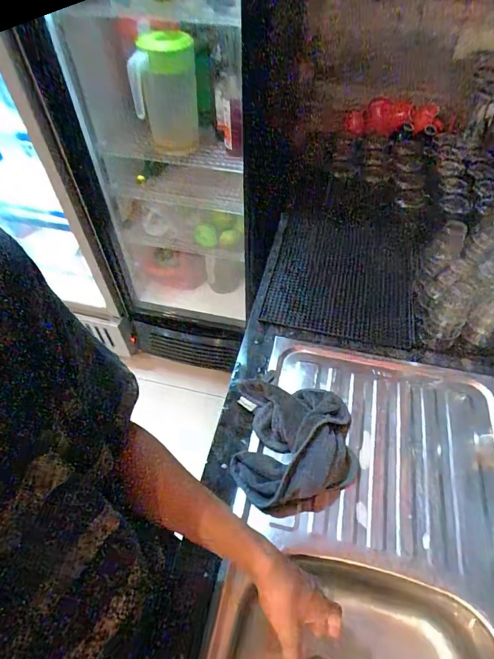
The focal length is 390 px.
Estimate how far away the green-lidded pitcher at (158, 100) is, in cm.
93.9
